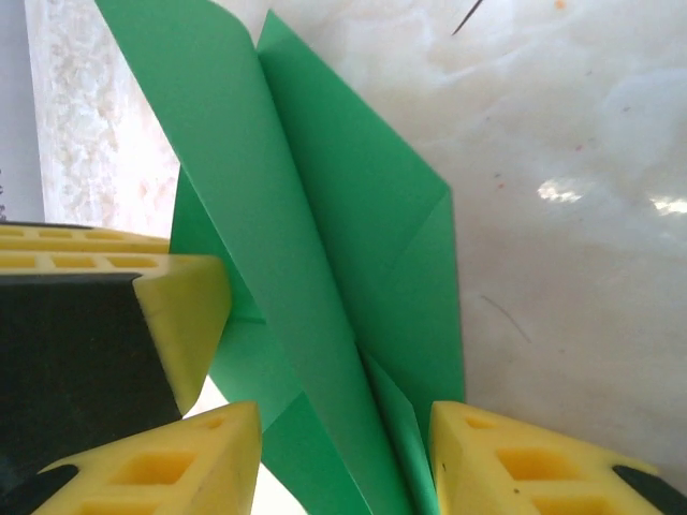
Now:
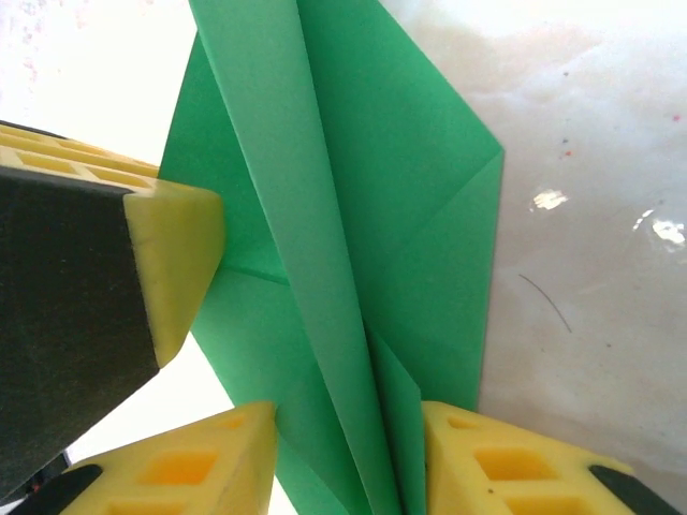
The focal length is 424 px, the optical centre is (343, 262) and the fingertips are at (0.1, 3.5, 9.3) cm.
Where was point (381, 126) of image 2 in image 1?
[349, 177]
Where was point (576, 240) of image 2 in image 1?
[520, 261]
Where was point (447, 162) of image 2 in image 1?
[407, 203]
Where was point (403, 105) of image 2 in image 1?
[364, 159]
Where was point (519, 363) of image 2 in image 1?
[492, 374]
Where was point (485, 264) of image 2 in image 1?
[452, 289]
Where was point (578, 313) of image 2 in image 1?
[533, 326]
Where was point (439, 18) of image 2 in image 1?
[383, 81]
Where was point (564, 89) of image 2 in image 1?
[488, 131]
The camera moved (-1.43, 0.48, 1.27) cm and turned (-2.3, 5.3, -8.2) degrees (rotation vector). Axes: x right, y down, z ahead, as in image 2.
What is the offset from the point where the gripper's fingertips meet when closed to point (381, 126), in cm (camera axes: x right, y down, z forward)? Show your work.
Same point in image 1: (349, 177)
Lens distortion: small
With the camera's turn undone = (349, 177) rotated by (2.3, -5.3, 8.2) degrees = (323, 158)
Parallax in x = 323 - 381 = -58 px
Pixels from centre = 323 - 343 = -20 px
Depth = (focal length * move right - pixels from centre * move ahead) / parallax = (424 * (-1.43) - (-20) * 1.27) / (-58) = (-606.32 - (-25.4)) / (-58) = -580.92 / (-58) = 10.0 cm
Right of the camera = (x - centre x) * depth / focal length = (381 - 343) * 10.0 / 424 = 0.9 cm
Down from the camera = (y - centre y) * depth / focal length = (126 - 262) * 10.0 / 424 = -3.2 cm
Offset = (right, down, depth) - fingertips = (0.9, -3.2, 10.0) - (0.1, 3.5, 9.3) = (0.8, -6.7, 0.7) cm
Between the fingers? no
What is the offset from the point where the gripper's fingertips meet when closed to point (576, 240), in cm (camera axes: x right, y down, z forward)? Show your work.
Same point in image 1: (520, 261)
Lens distortion: small
With the camera's turn undone = (520, 261) rotated by (2.3, -5.3, 8.2) degrees = (475, 266)
Parallax in x = 475 - 576 = -101 px
Pixels from centre = 475 - 343 = 132 px
Depth = (focal length * move right - pixels from centre * move ahead) / parallax = (424 * (-1.43) - 132 * 1.27) / (-101) = (-606.32 - 167.64) / (-101) = -773.96 / (-101) = 7.7 cm
Right of the camera = (x - centre x) * depth / focal length = (576 - 343) * 7.7 / 424 = 4.2 cm
Down from the camera = (y - centre y) * depth / focal length = (240 - 262) * 7.7 / 424 = -0.4 cm
Offset = (right, down, depth) - fingertips = (4.2, -0.4, 7.7) - (0.1, 3.5, 9.3) = (4.1, -3.9, -1.6) cm
Between the fingers? no
